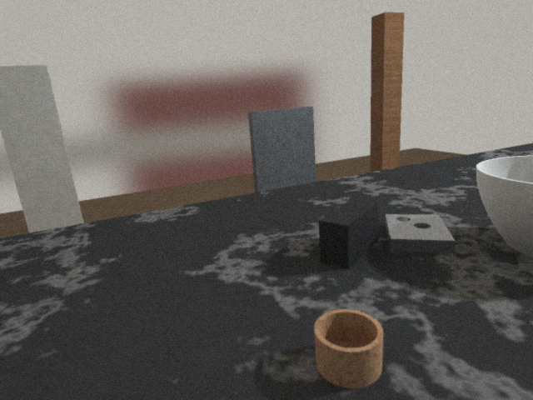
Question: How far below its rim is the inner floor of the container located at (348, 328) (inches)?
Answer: ~1 in

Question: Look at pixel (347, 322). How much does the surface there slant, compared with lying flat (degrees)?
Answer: ~89°

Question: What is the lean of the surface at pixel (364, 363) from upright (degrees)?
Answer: ~1°

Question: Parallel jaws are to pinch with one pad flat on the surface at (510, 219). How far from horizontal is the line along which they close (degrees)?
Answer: ~24°

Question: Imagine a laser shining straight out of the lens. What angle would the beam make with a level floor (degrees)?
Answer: ~16°

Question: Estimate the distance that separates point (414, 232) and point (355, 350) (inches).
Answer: ~9 in

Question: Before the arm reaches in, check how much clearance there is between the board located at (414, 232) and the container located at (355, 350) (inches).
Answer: ~7 in

